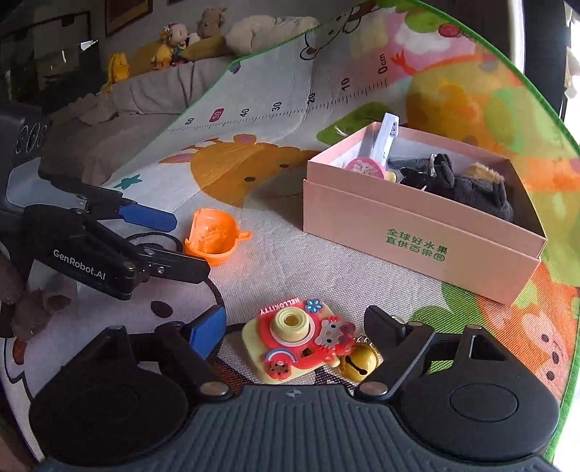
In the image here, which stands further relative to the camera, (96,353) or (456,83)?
(456,83)

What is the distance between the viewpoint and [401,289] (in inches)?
7.55

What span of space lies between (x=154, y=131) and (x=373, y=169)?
1.12 meters

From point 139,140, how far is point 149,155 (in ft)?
1.21

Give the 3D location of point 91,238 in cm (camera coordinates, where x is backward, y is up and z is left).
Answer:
(-11.7, 0.3, 10.9)

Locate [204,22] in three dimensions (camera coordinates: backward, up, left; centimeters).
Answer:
(-106.4, 123.3, 49.5)

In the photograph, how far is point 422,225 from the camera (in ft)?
0.59

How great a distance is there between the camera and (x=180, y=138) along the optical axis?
26.86 inches

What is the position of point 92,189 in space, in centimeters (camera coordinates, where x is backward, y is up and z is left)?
(-19.5, 5.1, 18.5)

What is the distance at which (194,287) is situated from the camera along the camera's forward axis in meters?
0.20

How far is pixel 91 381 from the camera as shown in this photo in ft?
0.16

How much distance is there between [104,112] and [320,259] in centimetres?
215.6

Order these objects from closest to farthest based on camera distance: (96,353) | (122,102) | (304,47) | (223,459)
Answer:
(223,459), (96,353), (304,47), (122,102)

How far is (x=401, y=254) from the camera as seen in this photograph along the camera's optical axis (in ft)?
0.66

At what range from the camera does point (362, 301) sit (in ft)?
0.60

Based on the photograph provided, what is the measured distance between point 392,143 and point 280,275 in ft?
0.81

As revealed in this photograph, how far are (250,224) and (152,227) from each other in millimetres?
98

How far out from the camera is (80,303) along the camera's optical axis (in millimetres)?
172

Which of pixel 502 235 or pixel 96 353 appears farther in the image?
pixel 502 235

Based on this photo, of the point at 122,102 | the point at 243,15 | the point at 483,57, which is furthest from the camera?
the point at 122,102

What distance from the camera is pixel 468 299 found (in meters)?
0.18

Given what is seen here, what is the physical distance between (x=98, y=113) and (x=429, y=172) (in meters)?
2.20

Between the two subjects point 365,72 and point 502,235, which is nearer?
point 502,235
